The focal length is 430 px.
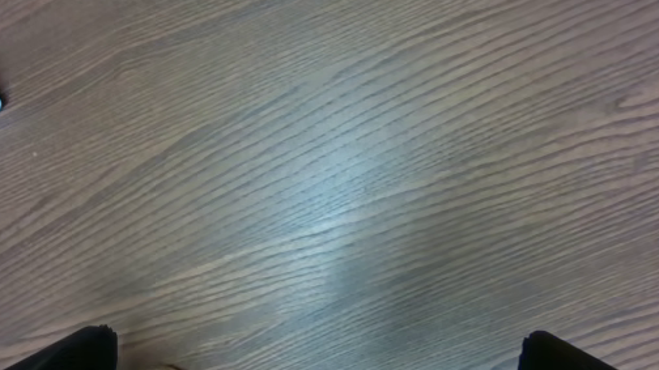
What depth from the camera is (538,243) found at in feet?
1.173

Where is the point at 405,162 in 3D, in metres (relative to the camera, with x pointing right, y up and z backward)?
(0.066, 0.019, -0.372)

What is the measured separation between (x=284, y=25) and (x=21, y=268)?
1.137 ft

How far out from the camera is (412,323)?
36.4 cm

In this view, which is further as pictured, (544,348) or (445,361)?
(445,361)

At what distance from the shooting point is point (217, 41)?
395mm

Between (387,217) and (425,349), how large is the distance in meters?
0.118

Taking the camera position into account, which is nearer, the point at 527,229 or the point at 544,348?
the point at 544,348

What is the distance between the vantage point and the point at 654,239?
0.349 metres

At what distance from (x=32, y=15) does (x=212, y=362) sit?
384 millimetres

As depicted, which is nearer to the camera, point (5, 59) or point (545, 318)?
point (545, 318)

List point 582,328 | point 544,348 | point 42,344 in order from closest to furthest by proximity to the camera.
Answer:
point 544,348 → point 582,328 → point 42,344

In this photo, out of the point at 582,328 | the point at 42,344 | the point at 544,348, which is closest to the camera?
the point at 544,348

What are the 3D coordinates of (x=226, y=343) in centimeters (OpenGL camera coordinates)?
(-9.3, -14.4, -37.9)

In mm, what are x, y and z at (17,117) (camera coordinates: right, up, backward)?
(-310, 68, -412)

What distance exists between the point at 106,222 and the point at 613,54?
475 millimetres

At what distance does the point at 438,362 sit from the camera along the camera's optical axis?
0.360 metres

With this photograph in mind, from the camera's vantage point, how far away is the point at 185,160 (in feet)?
1.287

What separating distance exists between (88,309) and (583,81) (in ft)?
1.610

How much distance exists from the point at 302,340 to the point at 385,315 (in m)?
0.076

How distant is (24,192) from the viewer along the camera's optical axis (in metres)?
0.407

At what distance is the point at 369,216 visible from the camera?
1.223ft

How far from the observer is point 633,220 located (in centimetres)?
35.2
